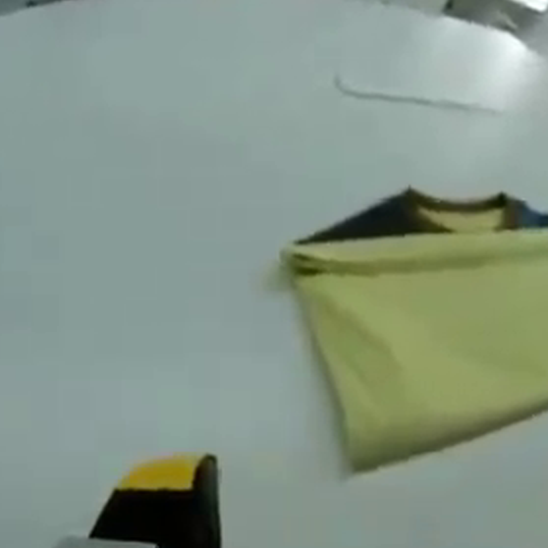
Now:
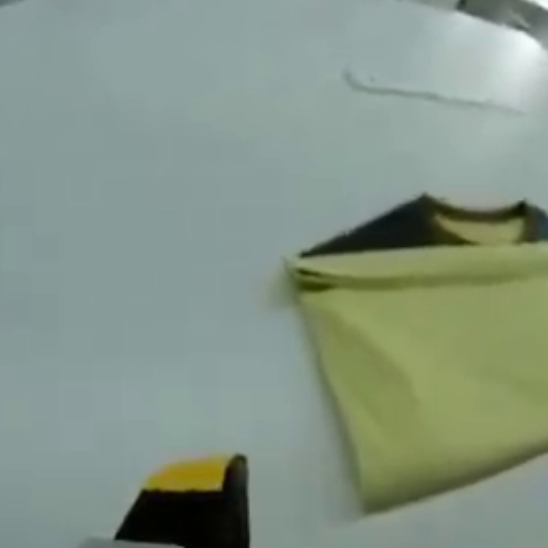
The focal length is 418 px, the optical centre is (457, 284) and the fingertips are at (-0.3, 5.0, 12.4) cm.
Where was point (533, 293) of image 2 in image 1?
[512, 277]
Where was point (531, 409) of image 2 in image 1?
[510, 381]
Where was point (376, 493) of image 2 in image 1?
[363, 452]
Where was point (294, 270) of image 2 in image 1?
[291, 256]
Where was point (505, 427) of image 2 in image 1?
[486, 396]
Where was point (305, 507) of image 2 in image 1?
[297, 469]
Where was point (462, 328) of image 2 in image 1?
[444, 307]
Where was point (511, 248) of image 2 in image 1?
[492, 235]
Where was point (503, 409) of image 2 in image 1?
[484, 381]
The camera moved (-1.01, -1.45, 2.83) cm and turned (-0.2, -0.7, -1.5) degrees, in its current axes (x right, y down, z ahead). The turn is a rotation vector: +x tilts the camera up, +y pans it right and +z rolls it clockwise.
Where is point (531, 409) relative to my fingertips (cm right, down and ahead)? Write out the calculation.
In image 1: (510, 381)
Lens distortion: too large to triangulate
Depth by eye ≈ 27.2 cm
Right of the camera ≈ 5.0 cm
Down from the camera ≈ 8.5 cm
From the fingertips = (right, down, depth) − fingertips = (5.0, 8.5, 27.2) − (-0.3, 5.0, 12.4) = (5.3, 3.5, 14.8) cm
Between the fingers? no
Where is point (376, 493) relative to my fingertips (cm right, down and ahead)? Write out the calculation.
In image 1: (363, 452)
Lens distortion: too large to triangulate
Depth by eye ≈ 19.7 cm
Right of the camera ≈ -4.3 cm
Down from the camera ≈ 11.0 cm
From the fingertips = (right, down, depth) − fingertips = (-4.3, 11.0, 19.7) − (-0.3, 5.0, 12.4) = (-4.0, 6.0, 7.3) cm
Between the fingers? no
